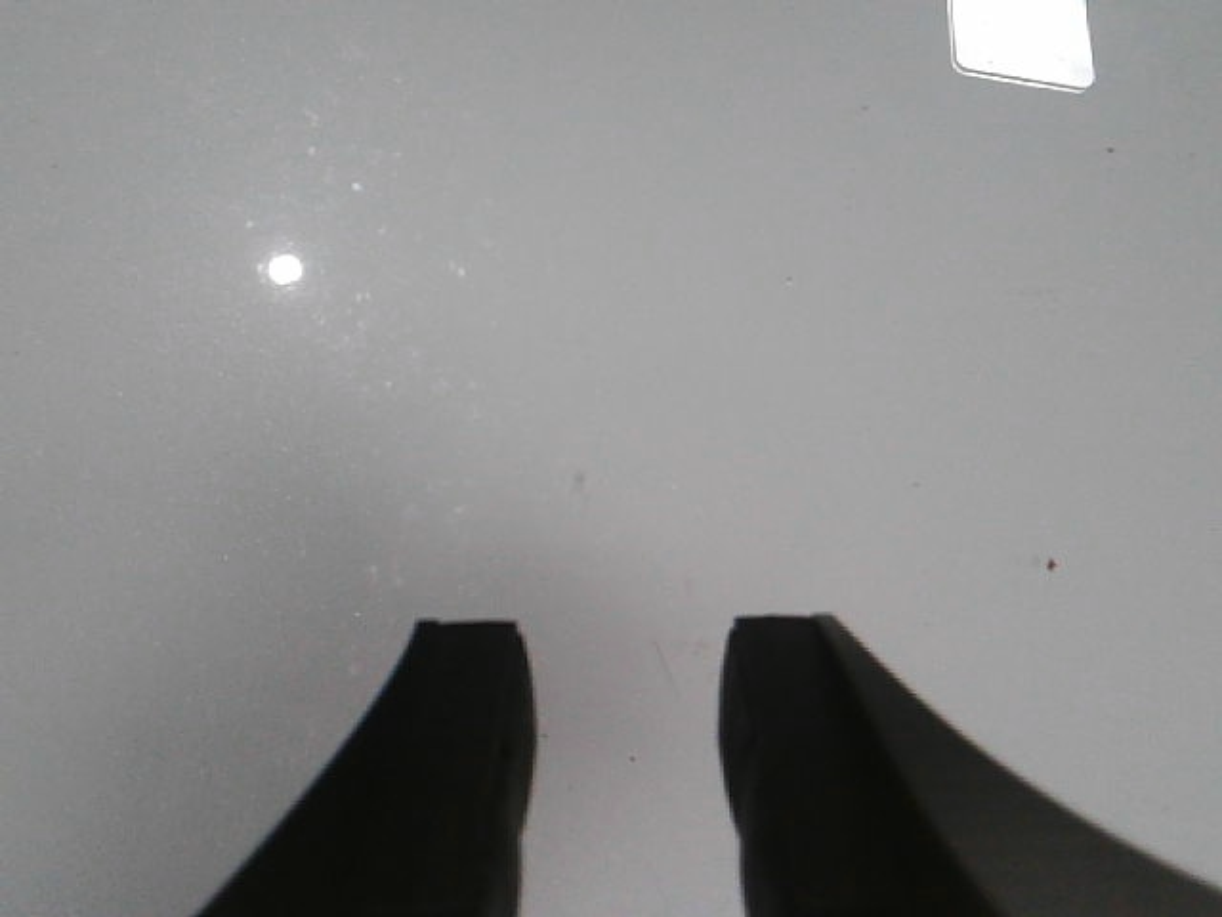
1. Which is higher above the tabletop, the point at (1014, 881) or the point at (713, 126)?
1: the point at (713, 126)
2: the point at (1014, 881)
2
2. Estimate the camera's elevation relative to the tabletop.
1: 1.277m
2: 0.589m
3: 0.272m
3
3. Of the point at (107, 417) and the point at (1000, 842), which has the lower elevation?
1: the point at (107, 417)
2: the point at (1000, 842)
1
